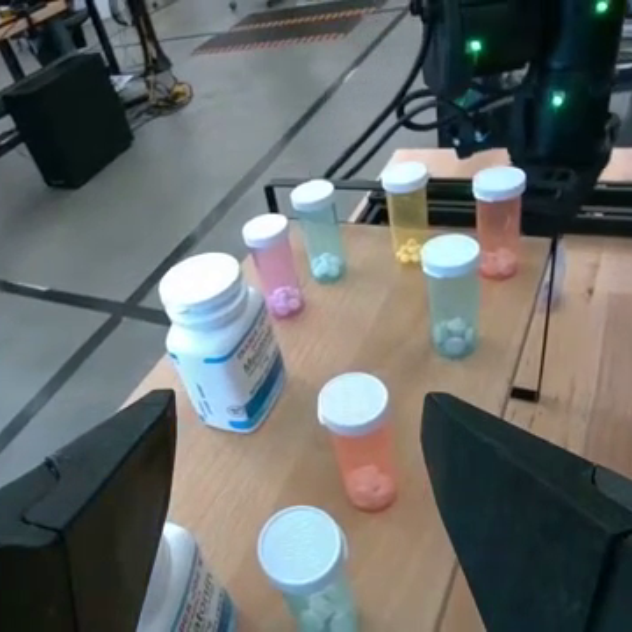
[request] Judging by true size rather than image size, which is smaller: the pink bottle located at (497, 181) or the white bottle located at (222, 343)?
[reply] the pink bottle
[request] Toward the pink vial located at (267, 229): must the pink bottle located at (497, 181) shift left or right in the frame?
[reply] left
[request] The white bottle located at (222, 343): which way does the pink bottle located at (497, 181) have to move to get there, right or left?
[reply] left
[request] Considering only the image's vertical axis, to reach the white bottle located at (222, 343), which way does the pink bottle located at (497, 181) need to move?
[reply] down
